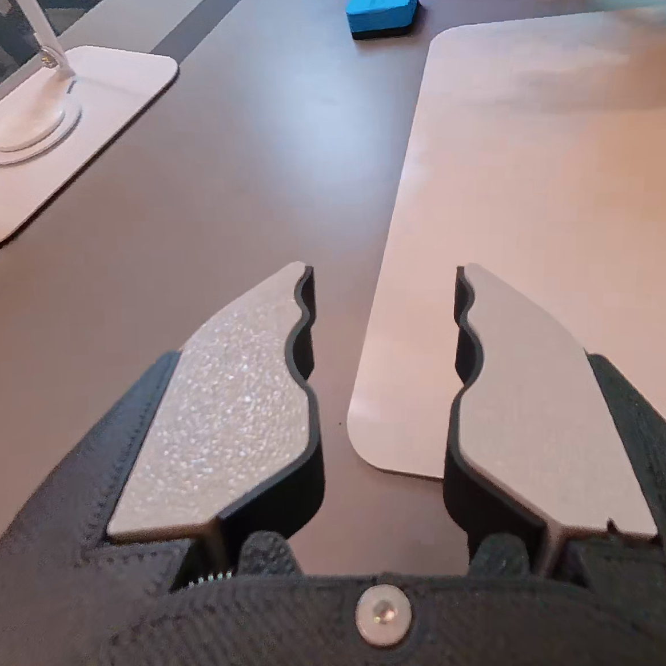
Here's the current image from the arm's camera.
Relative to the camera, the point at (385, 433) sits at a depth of 20.1 centimetres.
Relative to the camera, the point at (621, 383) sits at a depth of 8.1 centimetres.
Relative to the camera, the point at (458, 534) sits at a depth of 17.7 centimetres.
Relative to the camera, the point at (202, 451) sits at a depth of 7.7 centimetres.
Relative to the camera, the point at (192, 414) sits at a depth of 8.3 centimetres.
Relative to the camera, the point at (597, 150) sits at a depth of 23.5 centimetres.
